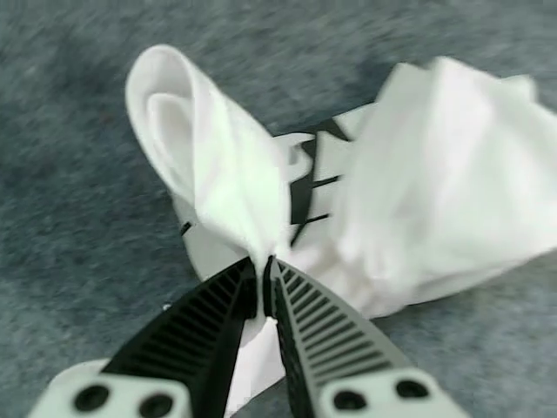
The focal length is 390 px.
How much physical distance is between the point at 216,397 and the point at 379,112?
0.149 metres

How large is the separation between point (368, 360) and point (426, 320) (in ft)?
0.530

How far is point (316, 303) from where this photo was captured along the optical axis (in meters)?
0.102

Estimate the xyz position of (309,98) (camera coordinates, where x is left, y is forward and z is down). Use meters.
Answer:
(-0.017, 0.206, -0.058)

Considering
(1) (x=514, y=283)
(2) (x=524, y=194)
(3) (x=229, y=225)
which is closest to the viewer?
(3) (x=229, y=225)

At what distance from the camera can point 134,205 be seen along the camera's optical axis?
0.205 m

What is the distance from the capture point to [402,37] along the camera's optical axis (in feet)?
0.679

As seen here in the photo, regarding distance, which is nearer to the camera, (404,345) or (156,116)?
(156,116)

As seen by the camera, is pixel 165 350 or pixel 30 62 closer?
pixel 165 350

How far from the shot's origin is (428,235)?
0.575 ft

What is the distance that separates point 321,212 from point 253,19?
0.104m

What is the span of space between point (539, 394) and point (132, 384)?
25.9 centimetres

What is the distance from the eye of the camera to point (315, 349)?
8.6 centimetres

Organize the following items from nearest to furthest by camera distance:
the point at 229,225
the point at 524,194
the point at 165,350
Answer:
the point at 165,350 < the point at 229,225 < the point at 524,194

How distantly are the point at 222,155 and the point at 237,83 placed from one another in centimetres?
7.5

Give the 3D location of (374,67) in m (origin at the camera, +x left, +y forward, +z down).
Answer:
(-0.051, 0.207, -0.075)

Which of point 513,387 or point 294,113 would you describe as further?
point 513,387

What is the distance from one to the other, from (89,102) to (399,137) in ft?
0.504

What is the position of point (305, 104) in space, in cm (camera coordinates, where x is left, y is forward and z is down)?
(-1.4, 20.6, -5.5)

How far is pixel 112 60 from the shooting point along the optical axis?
199mm

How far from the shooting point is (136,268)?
0.207 m

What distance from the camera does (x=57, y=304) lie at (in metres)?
0.206

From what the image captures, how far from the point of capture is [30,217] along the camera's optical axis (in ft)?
0.665
